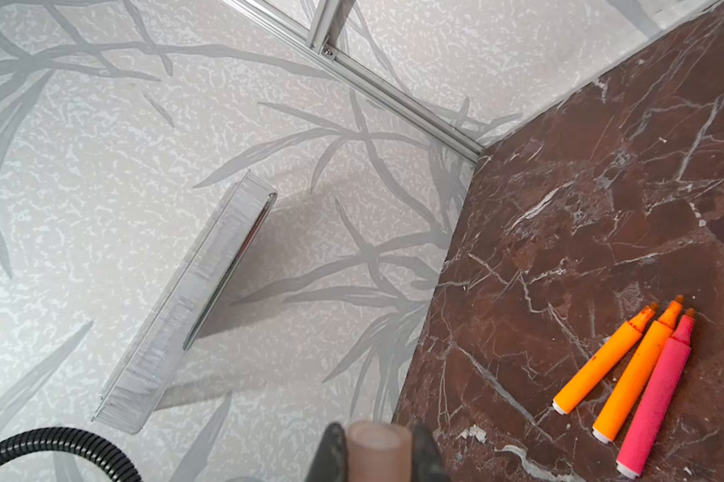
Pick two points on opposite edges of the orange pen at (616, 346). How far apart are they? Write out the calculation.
Physical span ≈ 12.3 cm
Edge pixels: (556, 411), (657, 303)
Apparent span = √((657 − 556)² + (411 − 303)²) = 148 px
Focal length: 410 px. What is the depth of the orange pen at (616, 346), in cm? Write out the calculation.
Distance = focal length × physical span ÷ apparent span = 410 × 12.3 ÷ 148 = 34.1 cm
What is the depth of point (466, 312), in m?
0.603
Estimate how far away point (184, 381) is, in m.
0.630
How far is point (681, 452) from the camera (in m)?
0.277
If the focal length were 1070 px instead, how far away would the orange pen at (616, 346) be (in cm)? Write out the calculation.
Distance = focal length × physical span ÷ apparent span = 1070 × 12.3 ÷ 148 = 88.9 cm
